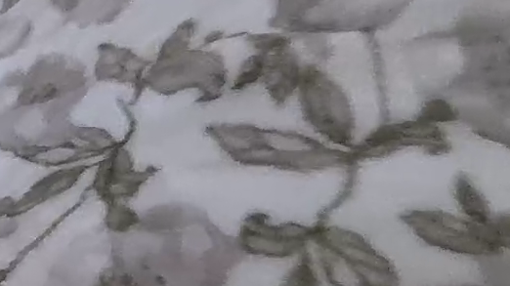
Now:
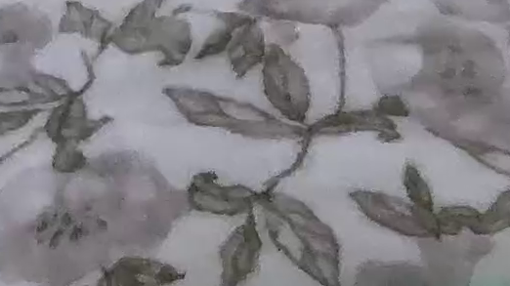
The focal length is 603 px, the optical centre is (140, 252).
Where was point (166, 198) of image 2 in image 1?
[220, 247]
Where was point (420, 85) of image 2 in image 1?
[464, 83]
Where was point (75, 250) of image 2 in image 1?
out of view
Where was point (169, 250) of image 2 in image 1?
out of view
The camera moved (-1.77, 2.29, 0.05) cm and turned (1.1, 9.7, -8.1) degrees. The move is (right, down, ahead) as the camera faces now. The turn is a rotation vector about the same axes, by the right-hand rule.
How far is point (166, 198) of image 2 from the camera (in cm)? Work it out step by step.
Same point in image 1: (220, 247)
Lens distortion: small
Without the rotation = (220, 247) rotated by (-1.1, -9.7, 8.1) degrees = (117, 263)
Parallax in y = 263 − 198 = 65 px
Pixels from centre = 263 − 252 = 11 px
Depth = (focal length × move down − pixels from centre × move ahead) / parallax = (603 × 2.29 − 11 × 0.05) / 65 = (1380.87 − 0.55) / 65 = 1380.32 / 65 = 21.2 cm
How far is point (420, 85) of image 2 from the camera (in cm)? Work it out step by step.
Same point in image 1: (464, 83)
Lens distortion: too large to triangulate
Estimated depth ≈ 21.9 cm
